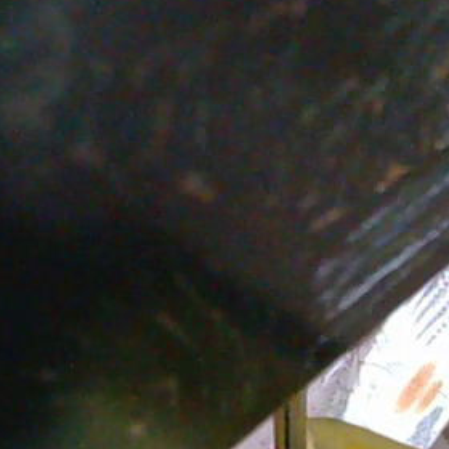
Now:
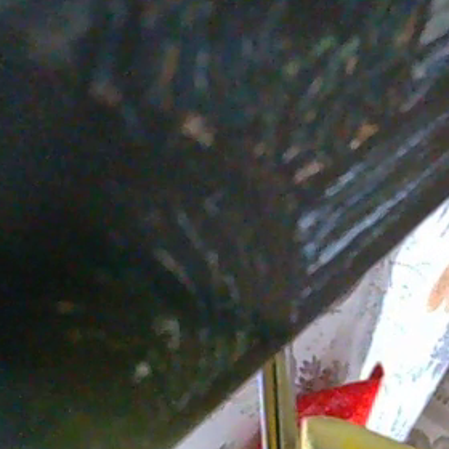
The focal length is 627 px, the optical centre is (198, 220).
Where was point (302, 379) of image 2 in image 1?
out of view
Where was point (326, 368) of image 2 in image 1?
out of view
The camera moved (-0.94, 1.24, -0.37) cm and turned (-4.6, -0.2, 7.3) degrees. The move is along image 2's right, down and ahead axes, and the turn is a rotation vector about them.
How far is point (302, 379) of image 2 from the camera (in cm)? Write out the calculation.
Same point in image 1: out of view, so can't triangulate
Depth ≈ 28.2 cm
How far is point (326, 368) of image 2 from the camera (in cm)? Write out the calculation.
Same point in image 1: out of view, so can't triangulate
Depth ≈ 29.8 cm
